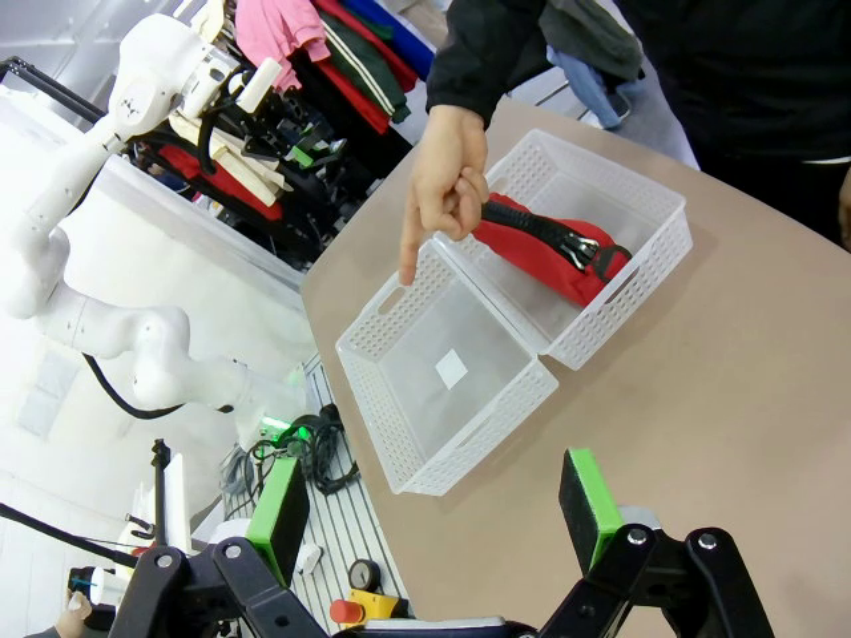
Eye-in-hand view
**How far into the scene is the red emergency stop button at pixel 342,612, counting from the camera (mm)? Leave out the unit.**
601

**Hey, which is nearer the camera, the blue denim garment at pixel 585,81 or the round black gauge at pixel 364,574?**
round black gauge

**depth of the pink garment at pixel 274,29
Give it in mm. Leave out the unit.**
1433

